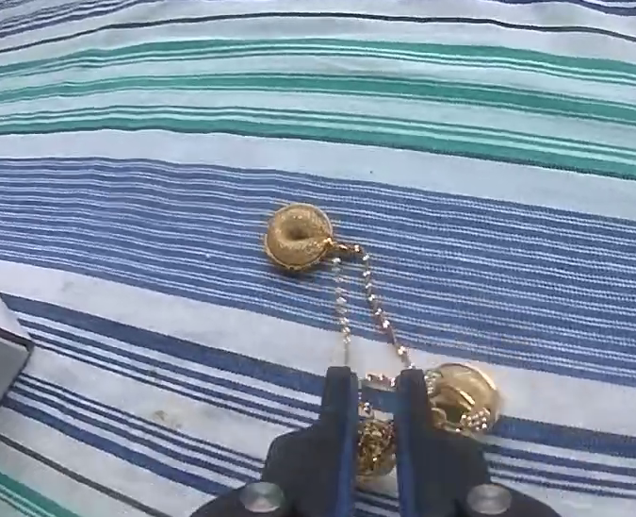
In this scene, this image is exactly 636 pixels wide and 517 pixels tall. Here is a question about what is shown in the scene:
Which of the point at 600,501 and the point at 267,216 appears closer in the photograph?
the point at 600,501

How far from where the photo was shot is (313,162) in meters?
0.204

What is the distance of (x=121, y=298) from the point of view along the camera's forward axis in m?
0.207

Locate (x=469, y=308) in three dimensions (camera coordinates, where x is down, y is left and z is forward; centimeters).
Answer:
(1.5, -4.5, 16.8)

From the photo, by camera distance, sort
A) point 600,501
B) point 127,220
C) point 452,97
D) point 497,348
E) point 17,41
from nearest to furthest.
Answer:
1. point 600,501
2. point 497,348
3. point 452,97
4. point 127,220
5. point 17,41

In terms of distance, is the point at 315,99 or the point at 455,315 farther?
the point at 315,99

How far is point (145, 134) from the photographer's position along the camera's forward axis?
235 millimetres

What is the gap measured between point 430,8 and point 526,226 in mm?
104

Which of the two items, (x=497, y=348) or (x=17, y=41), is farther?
(x=17, y=41)

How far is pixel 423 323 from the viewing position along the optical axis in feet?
0.560

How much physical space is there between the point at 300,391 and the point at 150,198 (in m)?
0.099

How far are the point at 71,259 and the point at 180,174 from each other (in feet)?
0.190

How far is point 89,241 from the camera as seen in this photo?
0.222 metres

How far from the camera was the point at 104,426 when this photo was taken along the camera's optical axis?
0.623 feet

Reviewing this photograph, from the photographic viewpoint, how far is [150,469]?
7.05 inches

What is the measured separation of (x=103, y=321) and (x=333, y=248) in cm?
9.2

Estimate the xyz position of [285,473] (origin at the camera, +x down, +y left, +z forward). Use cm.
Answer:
(3.6, 0.6, 9.2)

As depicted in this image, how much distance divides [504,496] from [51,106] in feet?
0.896

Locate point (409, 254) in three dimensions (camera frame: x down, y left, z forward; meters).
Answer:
(-0.001, -0.029, 0.180)

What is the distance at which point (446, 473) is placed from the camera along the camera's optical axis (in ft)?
0.289

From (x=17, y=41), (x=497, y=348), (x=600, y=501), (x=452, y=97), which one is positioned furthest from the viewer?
(x=17, y=41)

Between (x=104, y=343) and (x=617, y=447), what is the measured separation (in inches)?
6.85

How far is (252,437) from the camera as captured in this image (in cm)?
17.3
